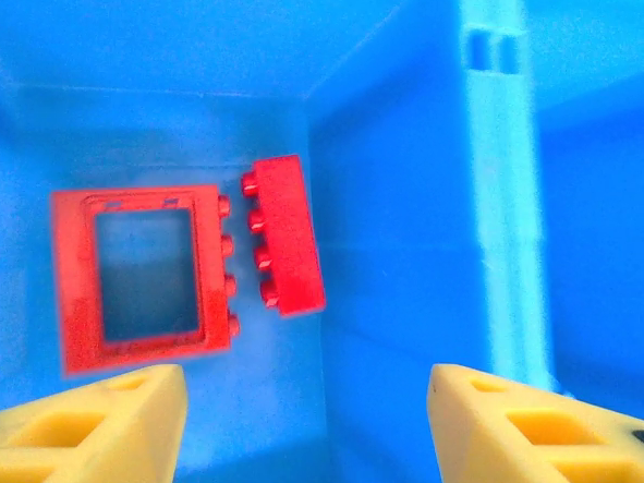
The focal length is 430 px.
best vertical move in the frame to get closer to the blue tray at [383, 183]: up
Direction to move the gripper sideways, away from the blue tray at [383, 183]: left.
